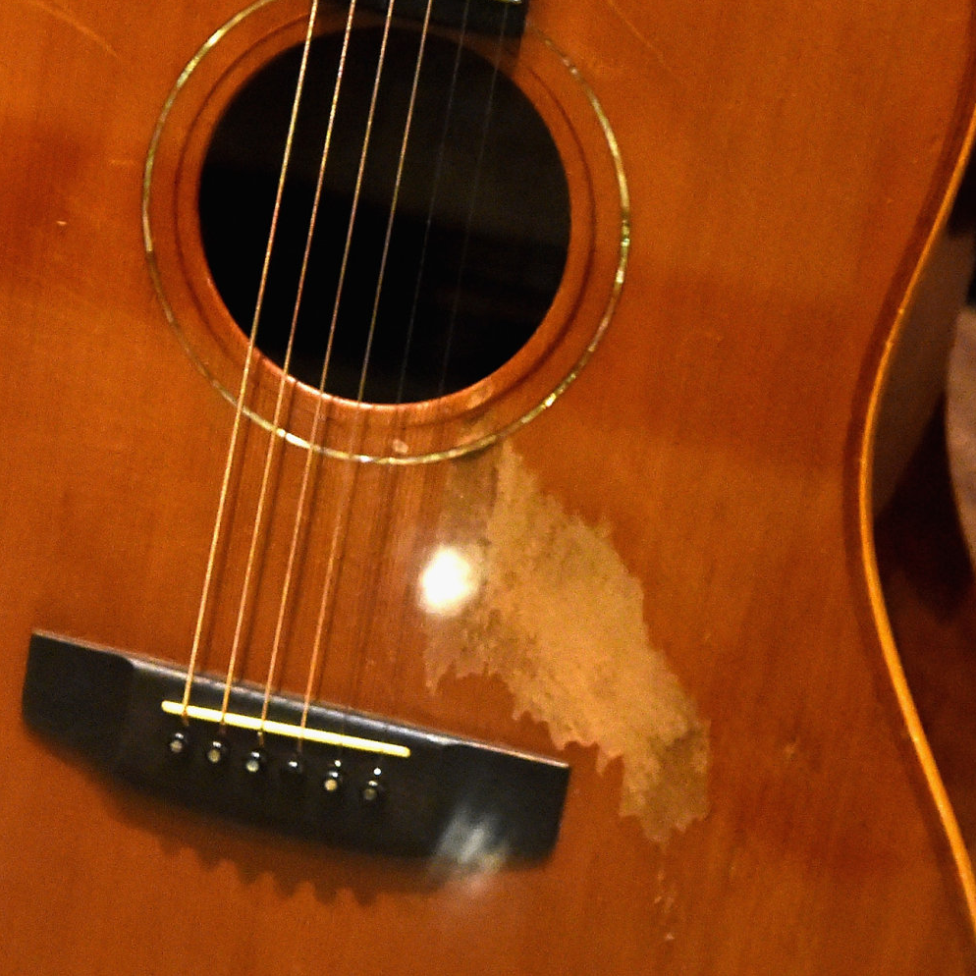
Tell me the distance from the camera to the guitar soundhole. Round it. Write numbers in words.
One hundred five centimetres.
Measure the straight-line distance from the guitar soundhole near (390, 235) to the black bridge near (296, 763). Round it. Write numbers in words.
Fourteen centimetres.
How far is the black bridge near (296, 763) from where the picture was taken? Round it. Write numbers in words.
One hundred six centimetres.
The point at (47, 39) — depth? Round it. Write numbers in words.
One hundred three centimetres.
